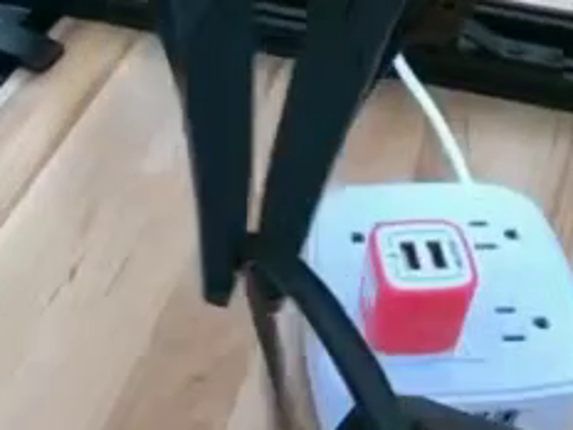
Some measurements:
**If the red adapter and the white power strip traded places, would the red adapter end up to the left or right of the white power strip?**
Right

**Taking error as where the robot ended minus where it should be, in image x increasing rightward: if it should be at the red adapter but ended at the white power strip, is the error positive or negative?**
Positive

**A scan reads the image's pixels row by row starting from the bottom. Which does it reach first, the white power strip or the red adapter?**
The white power strip

**If detections are sorted by top-left-origin y in descending order, which comes first, the red adapter or the white power strip?**
The white power strip

